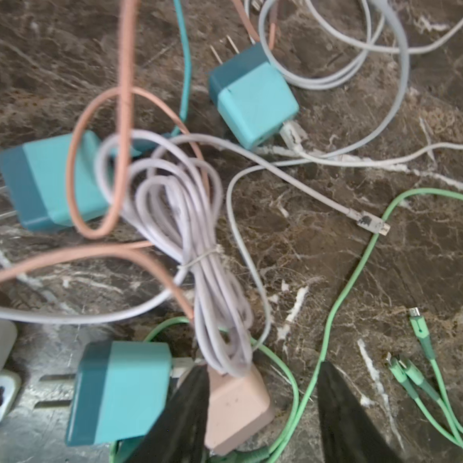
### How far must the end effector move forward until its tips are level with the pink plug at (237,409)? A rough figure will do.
2 centimetres

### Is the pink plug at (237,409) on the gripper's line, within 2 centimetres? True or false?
False

